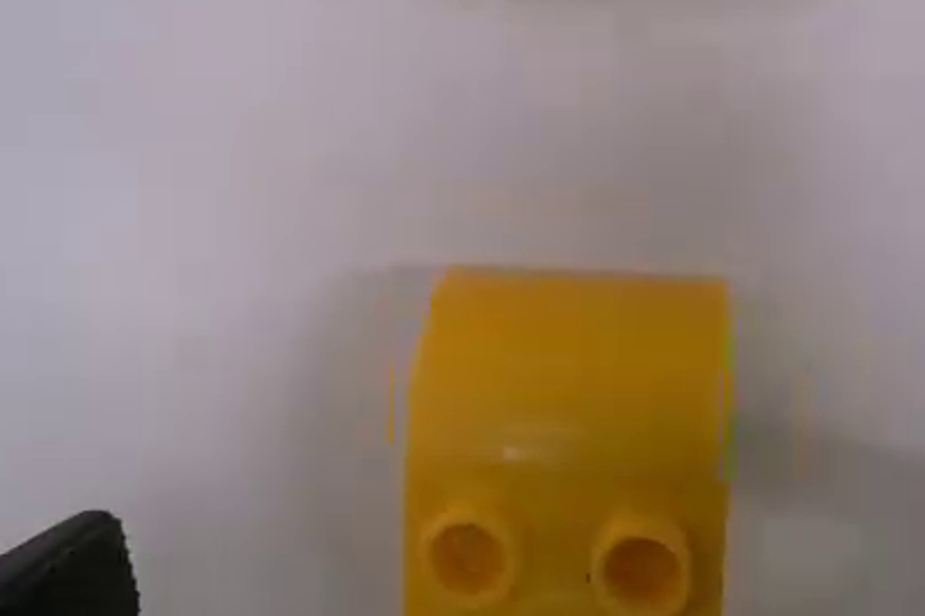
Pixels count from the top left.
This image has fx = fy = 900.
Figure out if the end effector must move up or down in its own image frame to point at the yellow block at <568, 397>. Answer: up
